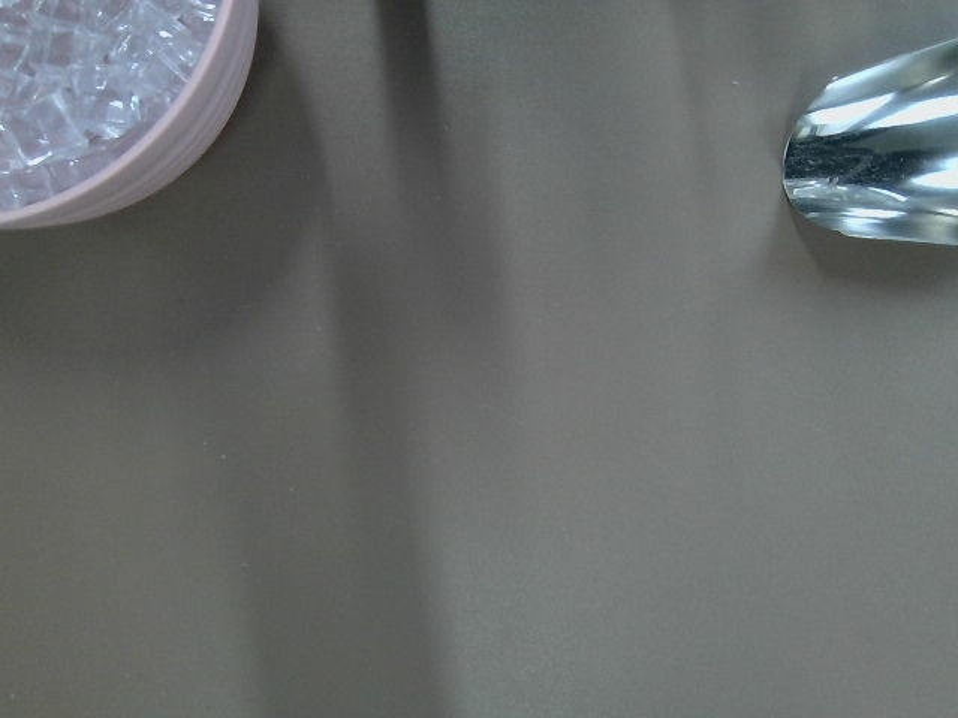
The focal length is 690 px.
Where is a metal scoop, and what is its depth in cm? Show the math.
Location: (882, 148)
Endpoints: (870, 66), (870, 238)
Size in the image = 238 − 66 = 172 px
True size ≈ 7.8 cm
Depth = focal length × true size ÷ size in the image = 690 × 7.8 ÷ 172 = 31.3 cm
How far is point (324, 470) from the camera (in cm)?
32.6
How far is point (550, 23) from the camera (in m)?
0.326
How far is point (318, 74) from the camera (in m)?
0.328
